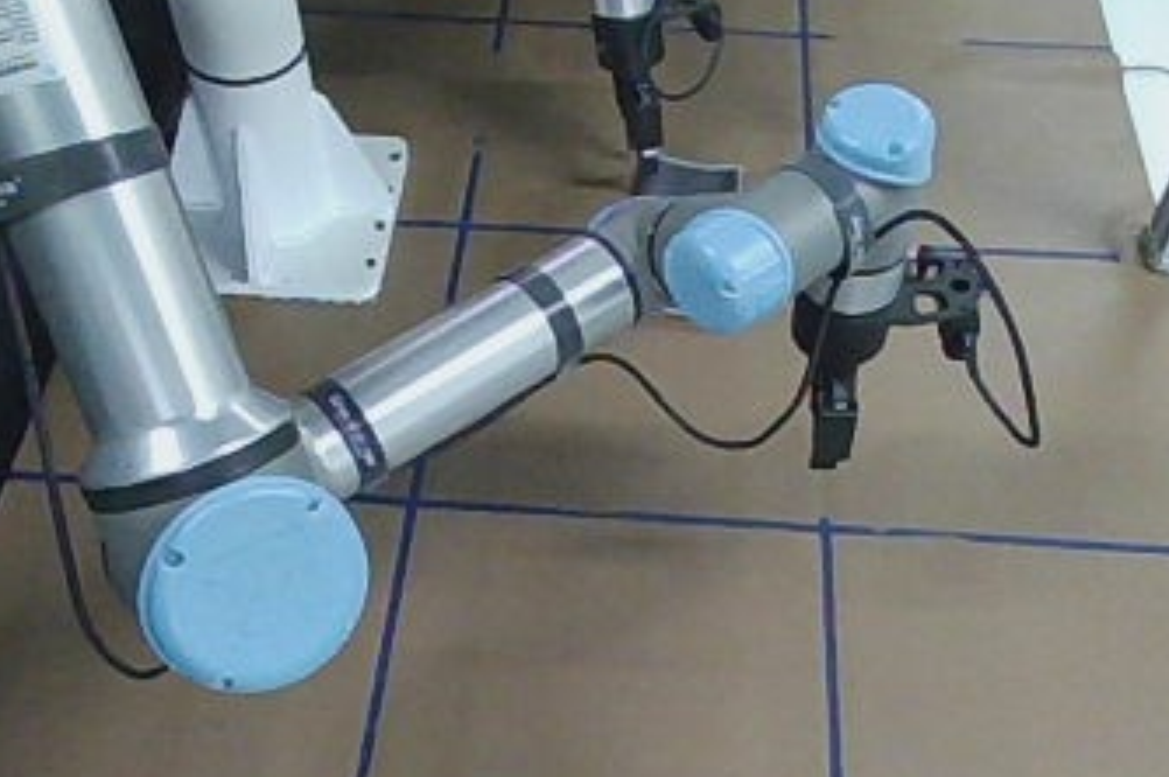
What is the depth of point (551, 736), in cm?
111.2
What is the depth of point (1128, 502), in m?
1.26
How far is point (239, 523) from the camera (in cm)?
63.4
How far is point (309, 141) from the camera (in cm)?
136.1
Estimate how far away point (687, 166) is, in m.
1.51
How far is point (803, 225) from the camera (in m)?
0.81
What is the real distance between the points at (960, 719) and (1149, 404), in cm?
44.2
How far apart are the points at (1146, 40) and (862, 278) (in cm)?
127.1
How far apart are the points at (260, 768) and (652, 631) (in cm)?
36.2
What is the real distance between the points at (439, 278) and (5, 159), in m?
0.86
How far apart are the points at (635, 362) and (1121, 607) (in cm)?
52.8
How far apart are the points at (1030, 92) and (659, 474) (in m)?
0.78
